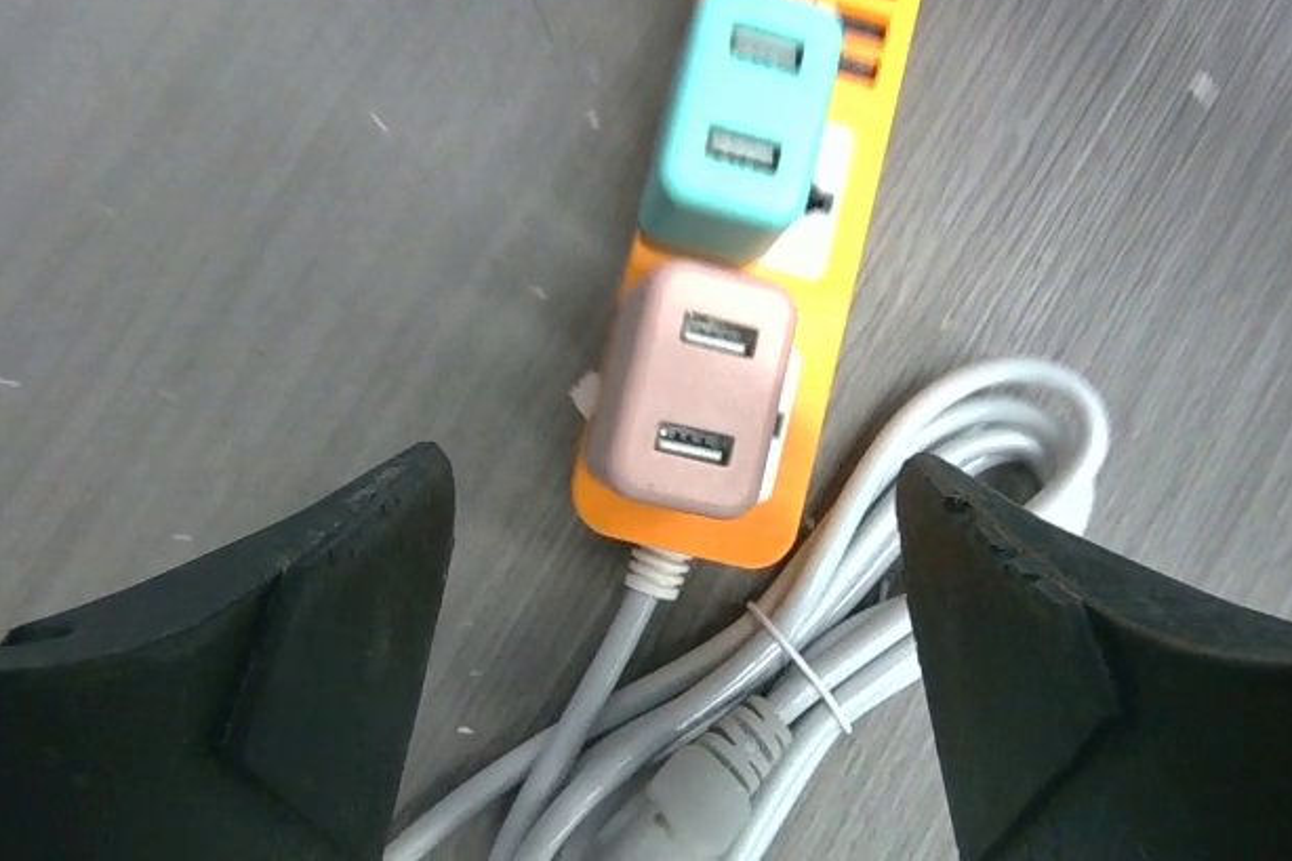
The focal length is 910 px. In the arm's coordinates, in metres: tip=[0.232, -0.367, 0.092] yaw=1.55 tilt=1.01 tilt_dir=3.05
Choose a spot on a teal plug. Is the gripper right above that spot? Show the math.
Teal plug: pixel (729, 192)
Where the gripper would land: (672, 470)
Gap right in the picture ≈ 0.008 m
Gap up in the picture ≈ 0.044 m
Picture right, in the arm's axes = (cos(yaw), sin(yaw)) = (cos(1.55), sin(1.55)) = (0.021, 1.000)
Picture up, in the arm's axes = (-sin(yaw), cos(yaw)) = (-1.000, 0.021)
Move = gap right × picture right + gap up × picture up = 0.008 × (0.021, 1.000) + 0.044 × (-1.000, 0.021) = (-0.044, 0.009) m
Target = tip + move = (0.232, -0.367) + (-0.044, 0.009) = (0.188, -0.358) m
Length of the move = √((-0.044)² + 0.009²) = 0.045 m
Lined up (within 0.02 m)? 0.045 ≥ 0.02, so no
